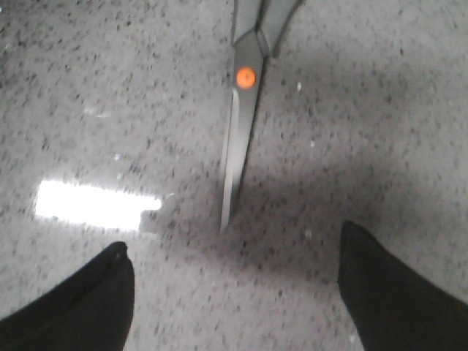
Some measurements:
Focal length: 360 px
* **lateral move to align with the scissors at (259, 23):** right by 1 cm
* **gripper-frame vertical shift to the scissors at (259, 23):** up by 7 cm
